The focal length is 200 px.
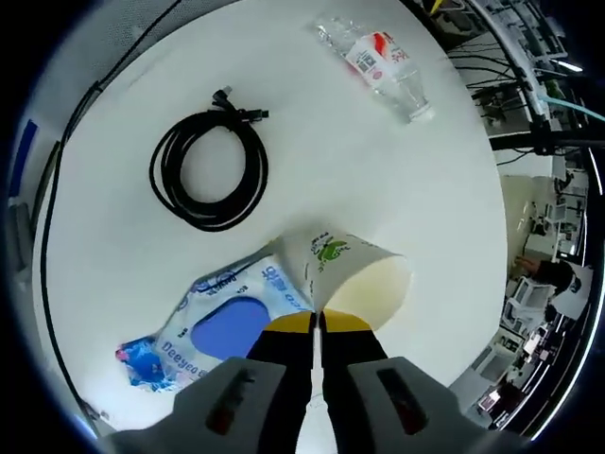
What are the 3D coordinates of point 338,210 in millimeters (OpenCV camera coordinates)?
(26, -10, 201)

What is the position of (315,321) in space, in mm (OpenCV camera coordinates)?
(1, 55, 99)

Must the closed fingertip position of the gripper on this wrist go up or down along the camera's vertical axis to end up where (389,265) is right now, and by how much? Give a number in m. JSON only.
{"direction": "up", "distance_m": 0.029}

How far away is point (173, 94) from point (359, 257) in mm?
236

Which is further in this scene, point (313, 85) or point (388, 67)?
point (313, 85)

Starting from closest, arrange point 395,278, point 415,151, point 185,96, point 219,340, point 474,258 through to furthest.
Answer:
point 395,278 < point 185,96 < point 219,340 < point 415,151 < point 474,258

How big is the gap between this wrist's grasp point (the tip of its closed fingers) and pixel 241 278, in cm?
9.2

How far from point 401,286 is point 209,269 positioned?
0.172m

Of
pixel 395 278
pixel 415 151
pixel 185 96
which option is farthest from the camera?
pixel 415 151

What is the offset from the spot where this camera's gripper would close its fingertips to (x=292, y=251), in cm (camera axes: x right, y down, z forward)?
(-3.2, -2.5, 6.7)

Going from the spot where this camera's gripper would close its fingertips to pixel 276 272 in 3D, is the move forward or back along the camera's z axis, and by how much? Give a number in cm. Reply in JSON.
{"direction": "forward", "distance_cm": 4.6}

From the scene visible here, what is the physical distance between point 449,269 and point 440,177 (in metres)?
0.151

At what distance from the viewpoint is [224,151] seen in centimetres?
16.6

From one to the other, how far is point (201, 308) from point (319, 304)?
0.144 meters

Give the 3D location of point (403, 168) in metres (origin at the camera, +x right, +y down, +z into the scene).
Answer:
(0.107, -0.061, 0.215)

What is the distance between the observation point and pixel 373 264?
4.14 inches

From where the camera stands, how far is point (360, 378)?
4.7 cm

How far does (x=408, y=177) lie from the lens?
8.60 inches

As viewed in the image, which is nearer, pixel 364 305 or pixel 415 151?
pixel 364 305

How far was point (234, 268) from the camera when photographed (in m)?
0.176

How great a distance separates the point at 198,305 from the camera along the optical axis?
0.172m

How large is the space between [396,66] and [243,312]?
0.294m

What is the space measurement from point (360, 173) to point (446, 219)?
0.160 metres

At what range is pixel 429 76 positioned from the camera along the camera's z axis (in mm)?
211

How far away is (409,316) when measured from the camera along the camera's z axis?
0.255 m

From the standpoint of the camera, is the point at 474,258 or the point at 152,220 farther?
the point at 474,258

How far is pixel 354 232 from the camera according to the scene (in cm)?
20.9
